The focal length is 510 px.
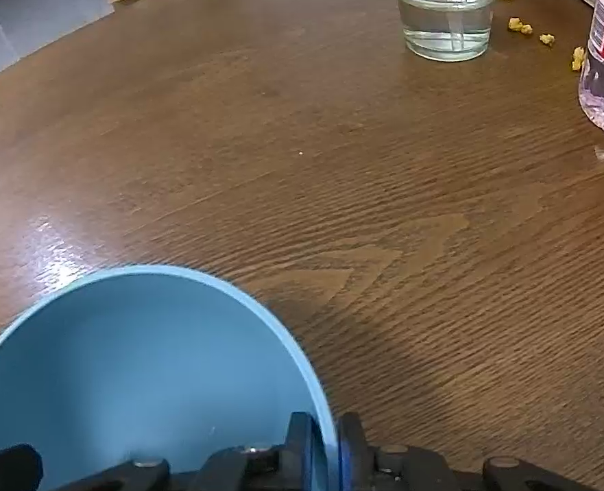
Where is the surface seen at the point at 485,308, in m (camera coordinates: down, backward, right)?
(0.028, -0.224, 0.085)

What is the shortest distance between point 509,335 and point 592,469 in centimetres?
7.1

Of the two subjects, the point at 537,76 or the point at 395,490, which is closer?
the point at 395,490

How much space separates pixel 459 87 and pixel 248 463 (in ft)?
0.972

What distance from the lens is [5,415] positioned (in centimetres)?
16.0

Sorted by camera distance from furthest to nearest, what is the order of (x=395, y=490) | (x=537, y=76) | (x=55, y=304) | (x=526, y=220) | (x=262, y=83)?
(x=262, y=83) > (x=537, y=76) > (x=526, y=220) > (x=55, y=304) > (x=395, y=490)

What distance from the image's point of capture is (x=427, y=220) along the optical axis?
0.259m

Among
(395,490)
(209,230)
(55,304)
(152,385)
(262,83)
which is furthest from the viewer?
(262,83)

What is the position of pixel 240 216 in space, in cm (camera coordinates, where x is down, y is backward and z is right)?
(-1.7, -28.5, -3.4)

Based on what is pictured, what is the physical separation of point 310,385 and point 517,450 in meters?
0.112

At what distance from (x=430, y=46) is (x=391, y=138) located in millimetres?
94

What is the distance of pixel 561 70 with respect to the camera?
319 mm

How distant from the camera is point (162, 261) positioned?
0.904 feet

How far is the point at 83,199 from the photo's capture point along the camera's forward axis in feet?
1.064

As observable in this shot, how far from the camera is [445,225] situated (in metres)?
0.255

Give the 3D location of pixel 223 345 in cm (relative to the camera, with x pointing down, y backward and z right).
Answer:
(3.6, -18.1, -2.9)

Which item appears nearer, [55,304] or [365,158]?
[55,304]

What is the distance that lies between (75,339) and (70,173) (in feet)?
0.676

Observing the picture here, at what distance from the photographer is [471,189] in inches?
10.50

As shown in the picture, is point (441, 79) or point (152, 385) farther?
point (441, 79)

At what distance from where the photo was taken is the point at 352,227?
0.265m

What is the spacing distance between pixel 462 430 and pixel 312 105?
0.227 m

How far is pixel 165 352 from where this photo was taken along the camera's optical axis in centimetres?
18.7
